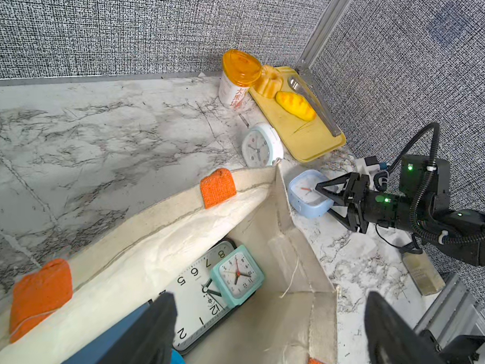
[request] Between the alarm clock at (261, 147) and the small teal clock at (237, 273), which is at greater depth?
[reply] The alarm clock
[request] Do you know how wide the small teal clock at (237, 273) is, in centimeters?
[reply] About 6.3 centimeters
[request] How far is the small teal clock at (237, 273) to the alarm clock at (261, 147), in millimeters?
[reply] About 234 millimeters
